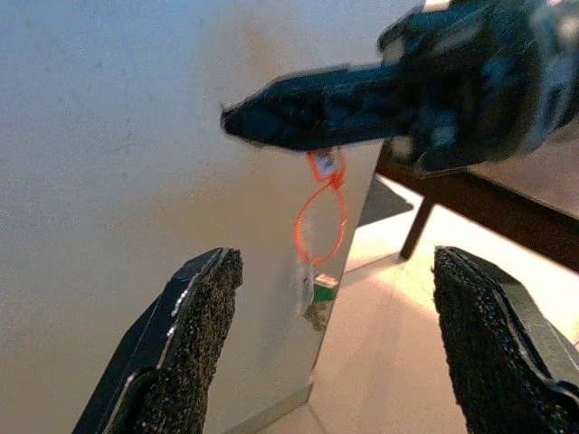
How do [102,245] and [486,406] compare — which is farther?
[102,245]

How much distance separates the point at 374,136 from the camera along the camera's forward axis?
0.471 feet

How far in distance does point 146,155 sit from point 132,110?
39 mm

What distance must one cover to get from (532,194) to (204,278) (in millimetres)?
430

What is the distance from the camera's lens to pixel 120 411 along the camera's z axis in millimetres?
60

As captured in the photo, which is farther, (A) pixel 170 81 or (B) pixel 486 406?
(A) pixel 170 81

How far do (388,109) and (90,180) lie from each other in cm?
24.5

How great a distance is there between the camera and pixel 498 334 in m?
0.072

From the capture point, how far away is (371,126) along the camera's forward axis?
140 mm

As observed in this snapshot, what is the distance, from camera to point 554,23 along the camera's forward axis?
0.119 metres

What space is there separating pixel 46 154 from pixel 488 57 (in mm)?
277

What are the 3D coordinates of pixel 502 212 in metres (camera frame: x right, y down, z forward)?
(0.247, -0.004, 0.432)

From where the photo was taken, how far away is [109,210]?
0.309m

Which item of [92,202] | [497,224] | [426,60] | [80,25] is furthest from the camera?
[497,224]

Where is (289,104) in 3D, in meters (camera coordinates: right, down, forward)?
(-0.002, -0.042, 0.139)

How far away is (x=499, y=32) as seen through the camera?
116mm

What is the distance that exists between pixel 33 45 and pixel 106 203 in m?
0.126

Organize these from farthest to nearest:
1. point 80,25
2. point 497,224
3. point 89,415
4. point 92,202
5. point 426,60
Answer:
point 497,224, point 92,202, point 80,25, point 426,60, point 89,415

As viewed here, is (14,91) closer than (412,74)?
No

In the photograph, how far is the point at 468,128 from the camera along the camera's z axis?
0.431ft

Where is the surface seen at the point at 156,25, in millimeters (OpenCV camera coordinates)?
(-92, -128, 246)

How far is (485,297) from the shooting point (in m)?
0.080

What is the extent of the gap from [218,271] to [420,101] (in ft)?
0.308
